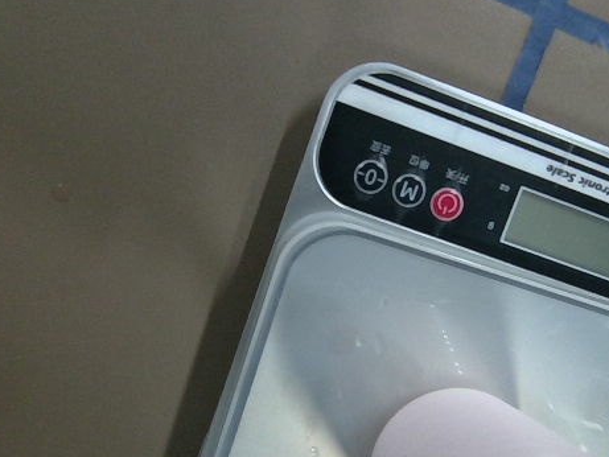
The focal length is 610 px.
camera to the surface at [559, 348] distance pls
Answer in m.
0.210 m
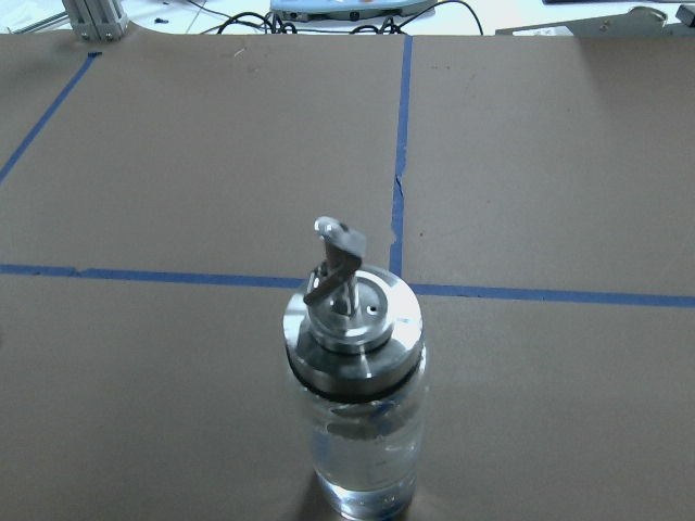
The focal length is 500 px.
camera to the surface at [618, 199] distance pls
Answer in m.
0.447 m
